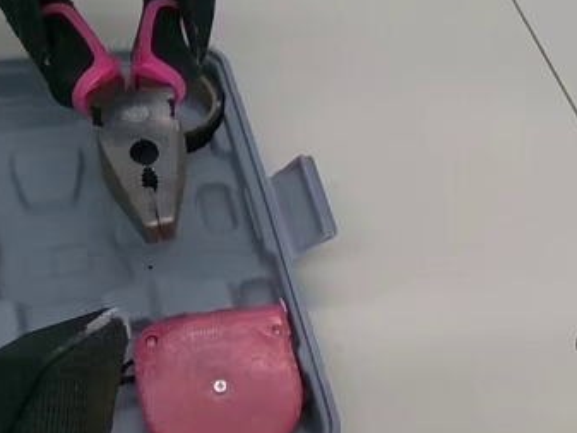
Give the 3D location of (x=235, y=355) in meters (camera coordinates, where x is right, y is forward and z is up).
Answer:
(-0.019, 0.232, -0.049)

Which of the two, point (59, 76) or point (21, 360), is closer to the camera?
point (21, 360)

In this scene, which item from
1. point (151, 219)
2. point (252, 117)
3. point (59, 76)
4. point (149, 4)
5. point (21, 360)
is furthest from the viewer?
point (252, 117)

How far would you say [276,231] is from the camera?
264 mm

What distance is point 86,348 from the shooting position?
8.2 cm

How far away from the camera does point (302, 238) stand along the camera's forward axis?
259 mm

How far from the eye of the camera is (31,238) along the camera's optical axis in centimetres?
26.5

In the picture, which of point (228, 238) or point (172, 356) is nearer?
point (172, 356)

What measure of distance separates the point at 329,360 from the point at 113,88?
0.421 feet

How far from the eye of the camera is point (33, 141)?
0.291 m

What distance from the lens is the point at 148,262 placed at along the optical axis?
0.860ft

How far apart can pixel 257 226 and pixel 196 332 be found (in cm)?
5.5

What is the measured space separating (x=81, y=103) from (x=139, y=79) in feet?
0.066

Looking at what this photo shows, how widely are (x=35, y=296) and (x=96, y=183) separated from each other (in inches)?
2.20

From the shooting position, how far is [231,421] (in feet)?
0.717

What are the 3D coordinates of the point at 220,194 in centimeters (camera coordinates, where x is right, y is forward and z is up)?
(-2.9, 28.8, 0.9)

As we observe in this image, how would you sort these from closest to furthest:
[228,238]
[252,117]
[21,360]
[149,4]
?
[21,360], [149,4], [228,238], [252,117]

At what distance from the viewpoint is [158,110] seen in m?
0.216

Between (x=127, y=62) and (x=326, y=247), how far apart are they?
0.118 m

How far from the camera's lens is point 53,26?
0.229 metres

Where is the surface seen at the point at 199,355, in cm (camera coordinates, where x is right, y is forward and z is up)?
(-3.1, 23.0, -4.9)

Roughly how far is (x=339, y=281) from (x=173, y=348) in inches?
3.24

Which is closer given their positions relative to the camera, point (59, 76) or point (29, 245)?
point (59, 76)
